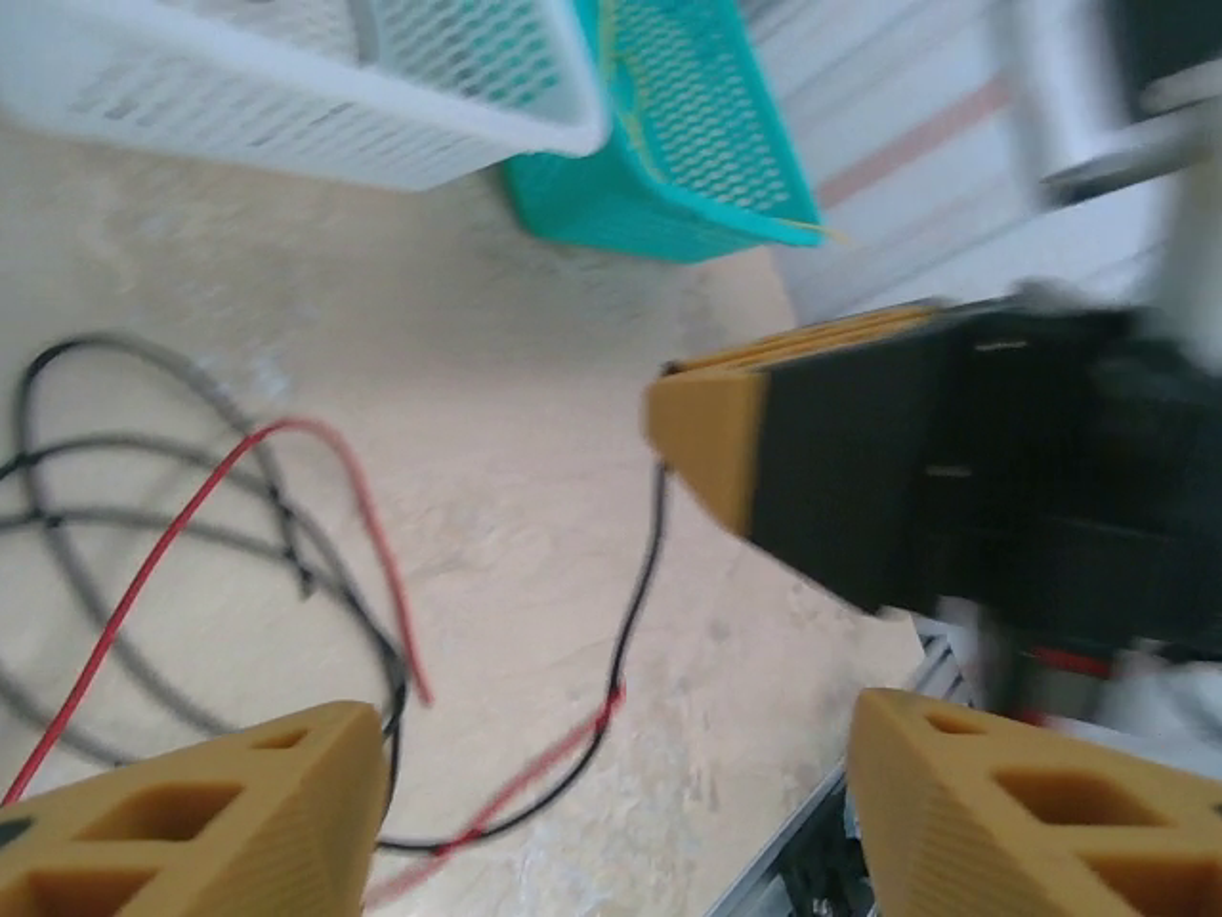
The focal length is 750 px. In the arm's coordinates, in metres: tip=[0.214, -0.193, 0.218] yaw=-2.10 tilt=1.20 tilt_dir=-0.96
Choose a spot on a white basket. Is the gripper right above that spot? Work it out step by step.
White basket: pixel (392, 94)
Spot straight below the gripper: (95, 824)
Gap right in the picture ≈ -0.012 m (as if seen from straight overhead; perspective puts the point's pixel right of the landing spot)
Gap up in the picture ≈ 0.219 m
Picture right, in the arm's axes = (cos(yaw), sin(yaw)) = (cos(-2.10), sin(-2.10)) = (-0.505, -0.863)
Picture up, in the arm's axes = (-sin(yaw), cos(yaw)) = (0.863, -0.505)
Move = gap right * picture right + gap up * picture up = -0.012 * (-0.505, -0.863) + 0.219 * (0.863, -0.505) = (0.195, -0.100) m
Target = tip + move = (0.214, -0.193) + (0.195, -0.100) = (0.409, -0.293) m
Length of the move = sqrt(0.195^2 + (-0.100)^2) = 0.219 m
Lined up (within 0.02 m)? 0.219 >= 0.02, so no
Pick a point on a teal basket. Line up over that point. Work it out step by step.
Teal basket: pixel (625, 199)
Spot straight below the gripper: (95, 824)
Gap right in the picture ≈ 0.134 m
Gap up in the picture ≈ 0.312 m
Picture right, in the arm's axes = (cos(yaw), sin(yaw)) = (cos(-2.10), sin(-2.10)) = (-0.505, -0.863)
Picture up, in the arm's axes = (-sin(yaw), cos(yaw)) = (0.863, -0.505)
Move = gap right * picture right + gap up * picture up = 0.134 * (-0.505, -0.863) + 0.312 * (0.863, -0.505) = (0.202, -0.273) m
Target = tip + move = (0.214, -0.193) + (0.202, -0.273) = (0.416, -0.466) m
Length of the move = sqrt(0.202^2 + (-0.273)^2) = 0.340 m
Lined up before moving (within 0.02 m)? 0.340 >= 0.02, so no
